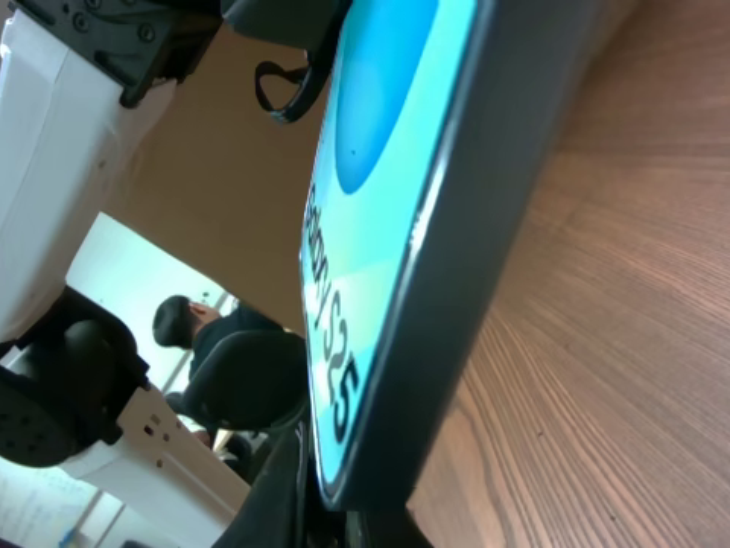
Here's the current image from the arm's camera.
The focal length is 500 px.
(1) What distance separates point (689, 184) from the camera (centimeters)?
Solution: 48.6 centimeters, roughly.
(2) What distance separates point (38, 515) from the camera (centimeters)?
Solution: 251.7 centimeters.
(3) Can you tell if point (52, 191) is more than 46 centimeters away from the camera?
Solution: no
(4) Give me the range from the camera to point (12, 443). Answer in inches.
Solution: That's 10.9 inches.
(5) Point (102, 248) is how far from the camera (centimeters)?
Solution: Roughly 240.3 centimeters.
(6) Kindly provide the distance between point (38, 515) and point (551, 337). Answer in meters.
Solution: Straight line: 3.053 meters.
